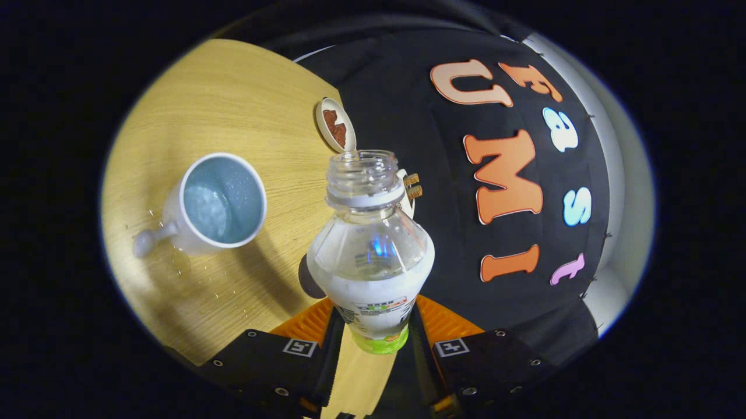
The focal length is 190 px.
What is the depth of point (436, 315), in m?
0.105
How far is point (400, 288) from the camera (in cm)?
7.6
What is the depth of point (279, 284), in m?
0.251
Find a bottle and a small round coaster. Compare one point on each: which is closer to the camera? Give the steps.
Bottle: pixel (370, 256), depth ~ 7.8 cm
Small round coaster: pixel (337, 125), depth ~ 51.1 cm
Comparison: 7.8 < 51.1
Closer: bottle
